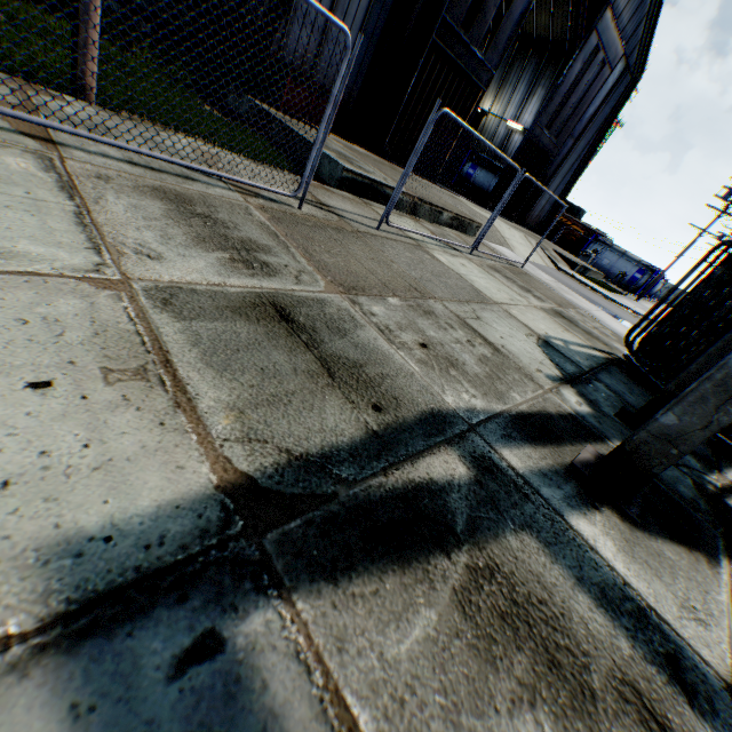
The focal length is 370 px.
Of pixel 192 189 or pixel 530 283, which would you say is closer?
pixel 192 189

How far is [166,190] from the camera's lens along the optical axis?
12.6ft

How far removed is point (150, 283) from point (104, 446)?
1392 mm

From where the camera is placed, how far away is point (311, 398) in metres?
2.32

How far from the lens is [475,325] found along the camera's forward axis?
5.06m

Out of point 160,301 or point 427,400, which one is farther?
point 427,400

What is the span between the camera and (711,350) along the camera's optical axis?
4.15 m

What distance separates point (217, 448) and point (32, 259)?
168cm

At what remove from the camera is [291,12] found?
35.4 feet

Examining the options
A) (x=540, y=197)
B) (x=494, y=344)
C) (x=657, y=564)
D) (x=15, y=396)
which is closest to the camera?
(x=15, y=396)

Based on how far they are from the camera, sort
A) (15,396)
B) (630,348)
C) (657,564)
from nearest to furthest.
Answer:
(15,396)
(657,564)
(630,348)

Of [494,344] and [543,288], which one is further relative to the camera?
[543,288]

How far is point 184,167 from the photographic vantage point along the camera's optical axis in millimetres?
4281

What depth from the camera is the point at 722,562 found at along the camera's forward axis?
3.06 metres

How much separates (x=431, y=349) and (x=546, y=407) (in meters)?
1.41

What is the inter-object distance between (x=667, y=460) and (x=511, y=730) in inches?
93.8

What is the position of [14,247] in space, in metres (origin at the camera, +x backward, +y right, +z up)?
(-2.16, -2.08, 0.70)

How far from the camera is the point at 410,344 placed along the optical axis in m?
3.61

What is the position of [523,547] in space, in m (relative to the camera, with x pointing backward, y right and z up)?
(-2.14, 0.92, -1.06)

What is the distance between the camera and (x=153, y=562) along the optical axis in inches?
50.1

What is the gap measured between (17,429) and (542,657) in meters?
2.40

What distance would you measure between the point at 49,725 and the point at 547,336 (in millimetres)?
6961

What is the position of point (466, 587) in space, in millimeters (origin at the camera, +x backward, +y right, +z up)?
(-1758, 481, -1063)
